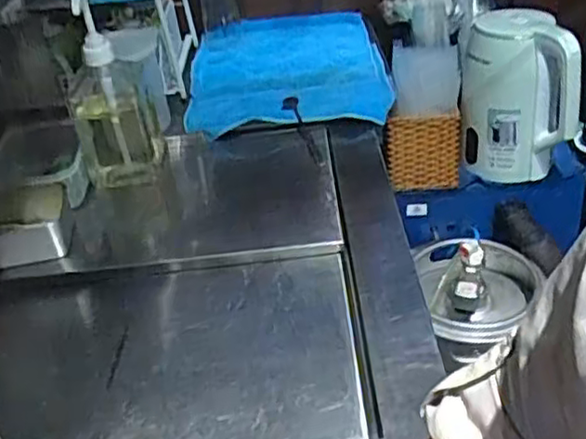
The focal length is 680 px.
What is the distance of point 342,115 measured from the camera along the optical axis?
112.6 cm

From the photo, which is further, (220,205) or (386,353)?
(220,205)

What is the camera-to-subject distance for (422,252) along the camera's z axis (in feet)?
3.92

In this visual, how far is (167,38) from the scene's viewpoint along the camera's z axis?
120.6 centimetres

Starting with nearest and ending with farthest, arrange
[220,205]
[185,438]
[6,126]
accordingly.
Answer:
[185,438] < [220,205] < [6,126]

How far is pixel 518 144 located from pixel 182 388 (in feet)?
2.39

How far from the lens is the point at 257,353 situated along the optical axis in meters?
0.74

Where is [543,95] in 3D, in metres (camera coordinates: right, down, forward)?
(0.413, -0.205, 1.101)

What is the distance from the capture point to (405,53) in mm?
1206

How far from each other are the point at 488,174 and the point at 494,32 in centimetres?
24.4

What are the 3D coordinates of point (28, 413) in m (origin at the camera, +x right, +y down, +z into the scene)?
(-0.263, 0.193, 0.696)

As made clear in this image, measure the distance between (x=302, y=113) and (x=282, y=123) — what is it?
0.121ft

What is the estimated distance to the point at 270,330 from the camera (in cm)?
76.9

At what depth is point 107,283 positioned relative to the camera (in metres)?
0.87

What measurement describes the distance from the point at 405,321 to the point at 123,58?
1.824ft

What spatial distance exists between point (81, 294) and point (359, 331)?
36.6cm

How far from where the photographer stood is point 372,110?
3.734ft

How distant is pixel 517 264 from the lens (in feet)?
3.87

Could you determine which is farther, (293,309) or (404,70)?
(404,70)

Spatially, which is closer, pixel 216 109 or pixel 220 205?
pixel 220 205

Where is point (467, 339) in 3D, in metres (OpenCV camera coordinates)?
(0.259, 0.178, 1.007)

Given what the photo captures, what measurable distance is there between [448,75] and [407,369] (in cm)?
63.7

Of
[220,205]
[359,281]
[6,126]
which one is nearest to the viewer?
[359,281]
